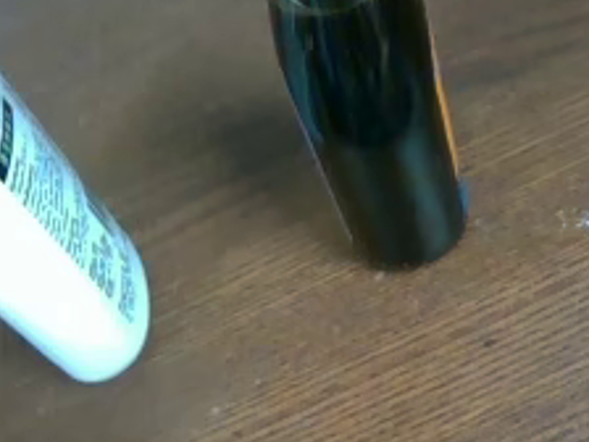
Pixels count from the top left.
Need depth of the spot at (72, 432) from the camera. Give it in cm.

~22.8 centimetres

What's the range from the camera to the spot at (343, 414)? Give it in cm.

~20.7 centimetres

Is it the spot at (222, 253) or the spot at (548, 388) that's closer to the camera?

The spot at (548, 388)

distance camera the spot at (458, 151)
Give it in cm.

~24.6 centimetres

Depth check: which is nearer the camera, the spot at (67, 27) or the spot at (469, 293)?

The spot at (469, 293)

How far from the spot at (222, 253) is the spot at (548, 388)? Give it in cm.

~10.2 centimetres

